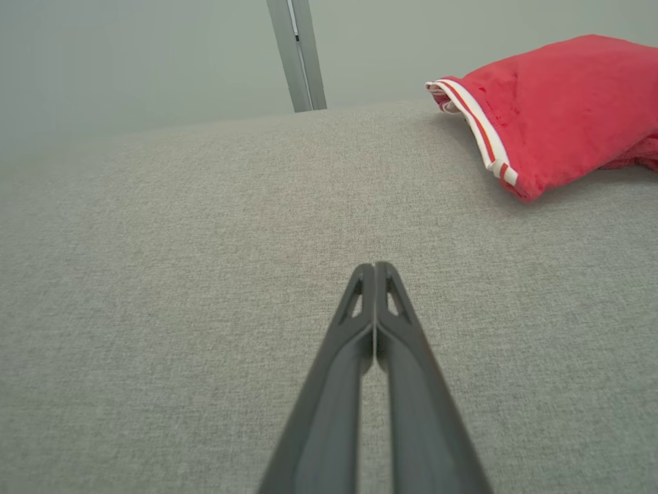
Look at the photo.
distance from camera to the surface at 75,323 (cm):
20.9
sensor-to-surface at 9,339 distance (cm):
21.1
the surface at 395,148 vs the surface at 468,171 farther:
surface at 395,148
